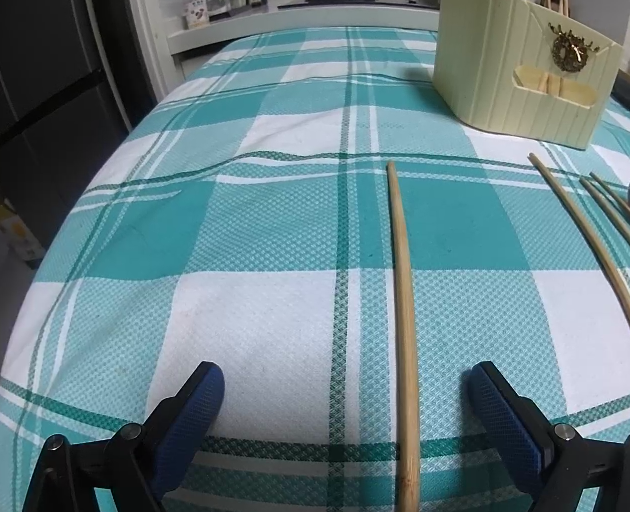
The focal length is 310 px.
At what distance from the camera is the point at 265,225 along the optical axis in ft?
0.531

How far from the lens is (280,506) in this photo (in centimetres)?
7.8

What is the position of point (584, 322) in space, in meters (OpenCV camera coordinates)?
(0.131, 0.030, 0.106)

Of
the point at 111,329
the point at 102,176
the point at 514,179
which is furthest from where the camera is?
the point at 102,176

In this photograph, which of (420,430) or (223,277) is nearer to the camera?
(420,430)

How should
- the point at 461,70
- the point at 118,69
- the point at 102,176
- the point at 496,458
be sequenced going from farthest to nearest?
the point at 118,69 > the point at 102,176 > the point at 461,70 > the point at 496,458

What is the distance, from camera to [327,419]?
98mm

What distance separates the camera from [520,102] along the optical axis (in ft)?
0.620

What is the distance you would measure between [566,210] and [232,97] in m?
0.324

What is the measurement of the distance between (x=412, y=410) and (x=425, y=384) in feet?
0.039

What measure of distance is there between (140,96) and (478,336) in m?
0.798

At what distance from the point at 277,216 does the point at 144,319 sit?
0.287ft

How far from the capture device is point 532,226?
147 mm

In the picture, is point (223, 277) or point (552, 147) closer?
point (223, 277)

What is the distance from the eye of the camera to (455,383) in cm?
10.1

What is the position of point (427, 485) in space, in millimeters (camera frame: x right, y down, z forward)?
(37, 77, 78)

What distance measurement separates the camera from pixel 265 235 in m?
0.157

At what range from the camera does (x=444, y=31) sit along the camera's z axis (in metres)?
0.218

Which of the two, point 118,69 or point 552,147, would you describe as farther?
point 118,69

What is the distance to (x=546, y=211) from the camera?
15.4 centimetres

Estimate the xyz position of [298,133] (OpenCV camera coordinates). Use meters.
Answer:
(-0.014, -0.094, 0.223)

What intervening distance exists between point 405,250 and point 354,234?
26 millimetres

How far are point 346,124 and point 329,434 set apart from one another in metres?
0.213
